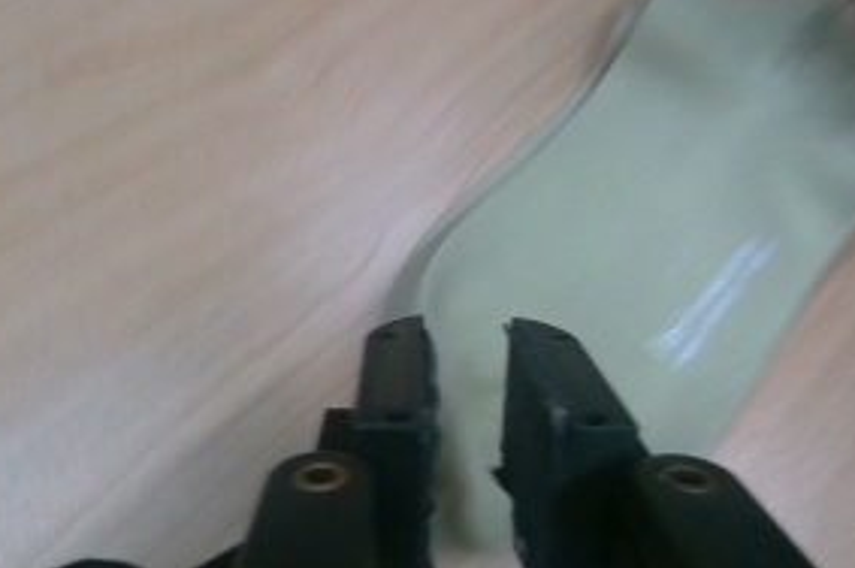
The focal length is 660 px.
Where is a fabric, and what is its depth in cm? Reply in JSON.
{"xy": [657, 228], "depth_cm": 16.3}
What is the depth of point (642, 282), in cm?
15.7
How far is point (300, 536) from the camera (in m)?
0.062
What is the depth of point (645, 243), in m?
0.161
